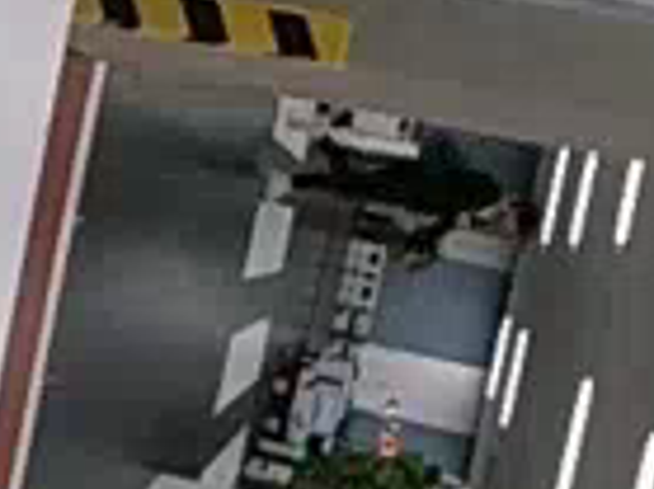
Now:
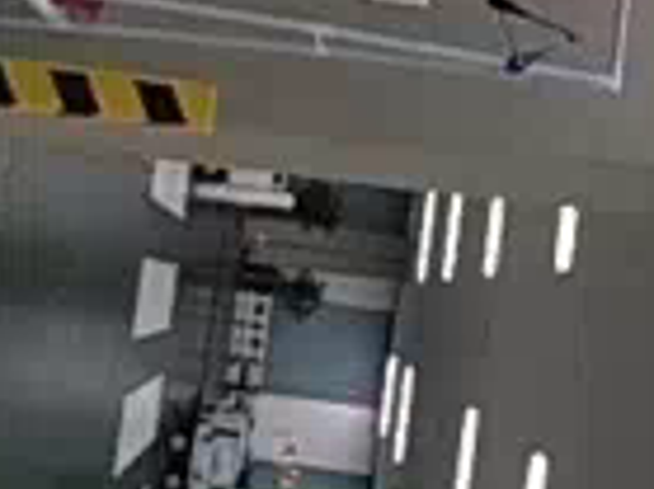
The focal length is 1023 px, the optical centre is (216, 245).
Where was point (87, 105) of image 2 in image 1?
[214, 33]
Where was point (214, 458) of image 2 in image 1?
[315, 405]
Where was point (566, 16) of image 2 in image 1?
out of view
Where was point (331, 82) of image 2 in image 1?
[480, 23]
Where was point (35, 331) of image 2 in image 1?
[146, 264]
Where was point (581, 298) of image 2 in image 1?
out of view
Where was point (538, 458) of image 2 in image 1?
out of view
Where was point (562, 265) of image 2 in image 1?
out of view
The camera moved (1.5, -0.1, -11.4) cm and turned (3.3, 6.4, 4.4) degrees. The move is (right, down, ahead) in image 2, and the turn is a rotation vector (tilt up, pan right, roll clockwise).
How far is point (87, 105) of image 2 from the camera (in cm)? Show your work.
Match in image 1: (214, 33)
Lens distortion: small
With the camera's turn undone = (214, 33) rotated by (-3.3, -6.4, -4.4) degrees = (86, 98)
Shift in y = 98 - 105 = -7 px, too small to triangulate
Estimated depth ≈ 220.7 cm
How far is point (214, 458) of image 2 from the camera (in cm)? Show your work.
Match in image 1: (315, 405)
Lens distortion: small
With the camera's turn undone = (315, 405) rotated by (-3.3, -6.4, -4.4) degrees = (215, 461)
Shift in y = 461 - 458 = 3 px, too small to triangulate
Estimated depth ≈ 942.9 cm
